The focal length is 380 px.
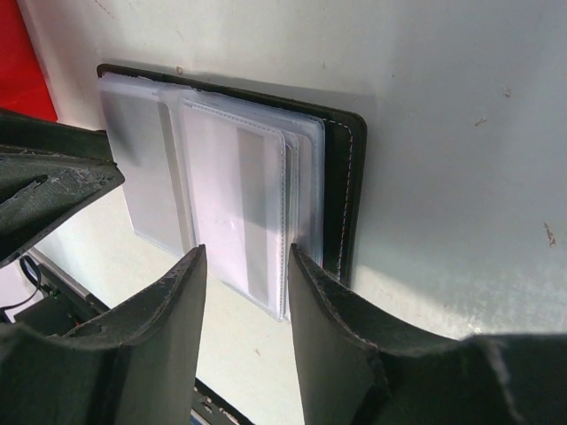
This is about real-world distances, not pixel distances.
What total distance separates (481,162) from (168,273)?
0.301 ft

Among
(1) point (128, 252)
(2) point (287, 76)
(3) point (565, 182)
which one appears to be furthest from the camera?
(1) point (128, 252)

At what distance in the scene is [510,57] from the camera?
90 millimetres

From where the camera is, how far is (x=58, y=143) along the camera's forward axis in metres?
0.197

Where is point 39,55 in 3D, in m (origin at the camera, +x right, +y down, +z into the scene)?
(-0.165, -0.107, 0.243)

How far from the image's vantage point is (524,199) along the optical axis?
10.2cm

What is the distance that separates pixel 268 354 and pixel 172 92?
0.497 feet

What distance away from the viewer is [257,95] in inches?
5.49

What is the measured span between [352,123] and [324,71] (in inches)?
0.73

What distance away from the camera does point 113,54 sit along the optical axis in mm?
188

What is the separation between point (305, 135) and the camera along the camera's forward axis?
0.407 ft

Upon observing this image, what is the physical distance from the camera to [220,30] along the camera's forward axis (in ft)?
0.455

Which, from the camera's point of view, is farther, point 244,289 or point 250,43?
point 244,289

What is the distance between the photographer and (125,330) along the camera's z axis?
71 mm

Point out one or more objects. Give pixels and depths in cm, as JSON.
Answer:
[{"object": "black cover", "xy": [341, 178], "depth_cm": 12.7}, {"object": "sleeves", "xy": [239, 204], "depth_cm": 15.8}]

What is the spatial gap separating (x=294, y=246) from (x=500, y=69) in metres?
0.082

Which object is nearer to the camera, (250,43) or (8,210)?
(250,43)

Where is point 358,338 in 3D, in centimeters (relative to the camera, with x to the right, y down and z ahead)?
(1.3, 2.2, 6.8)
